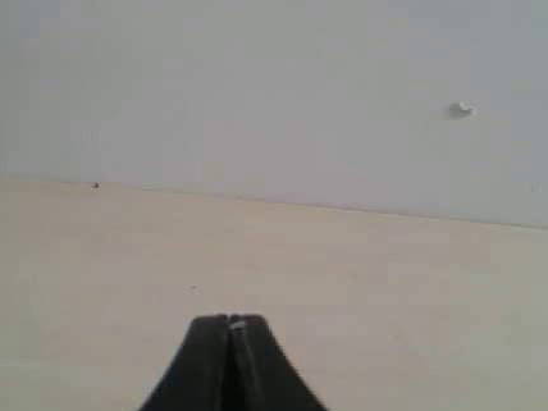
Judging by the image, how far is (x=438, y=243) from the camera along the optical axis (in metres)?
0.651

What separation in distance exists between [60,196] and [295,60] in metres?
0.295

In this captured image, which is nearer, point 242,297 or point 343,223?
point 242,297

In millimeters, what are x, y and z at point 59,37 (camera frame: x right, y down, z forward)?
(-221, -173, 633)

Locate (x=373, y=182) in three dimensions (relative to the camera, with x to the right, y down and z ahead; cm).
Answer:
(10.7, -2.5, 69.8)

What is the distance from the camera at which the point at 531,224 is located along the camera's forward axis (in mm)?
711

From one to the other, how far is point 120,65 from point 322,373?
1.245 feet

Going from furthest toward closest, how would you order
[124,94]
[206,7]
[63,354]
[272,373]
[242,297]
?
[124,94]
[206,7]
[242,297]
[63,354]
[272,373]

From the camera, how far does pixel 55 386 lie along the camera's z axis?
16.31 inches

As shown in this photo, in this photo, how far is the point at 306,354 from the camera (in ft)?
1.543

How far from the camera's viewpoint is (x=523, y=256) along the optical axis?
64.2 cm

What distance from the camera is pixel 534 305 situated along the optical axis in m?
0.561

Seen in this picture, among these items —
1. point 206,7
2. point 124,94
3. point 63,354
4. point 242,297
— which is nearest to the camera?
point 63,354

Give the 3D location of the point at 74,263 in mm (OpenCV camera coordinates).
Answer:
(-180, 52, 558)

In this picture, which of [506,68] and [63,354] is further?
[506,68]

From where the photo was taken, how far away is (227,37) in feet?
2.055

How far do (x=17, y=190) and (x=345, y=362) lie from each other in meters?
0.426

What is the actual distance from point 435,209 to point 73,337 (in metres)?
0.419

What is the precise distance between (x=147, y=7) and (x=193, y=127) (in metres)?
0.133

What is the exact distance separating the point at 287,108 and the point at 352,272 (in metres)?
0.188

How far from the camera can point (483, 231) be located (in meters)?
0.687

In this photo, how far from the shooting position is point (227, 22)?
61.8 centimetres
